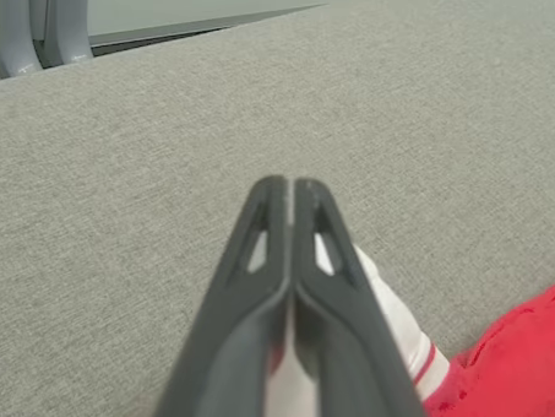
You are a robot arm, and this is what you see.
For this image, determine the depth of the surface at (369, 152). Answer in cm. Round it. 35 centimeters
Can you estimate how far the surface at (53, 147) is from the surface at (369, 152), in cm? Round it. 18 centimeters
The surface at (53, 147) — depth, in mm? 287 millimeters
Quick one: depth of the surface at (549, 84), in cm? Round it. 49 centimeters
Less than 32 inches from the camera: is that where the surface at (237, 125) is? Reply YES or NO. YES
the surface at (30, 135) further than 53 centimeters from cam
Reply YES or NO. NO
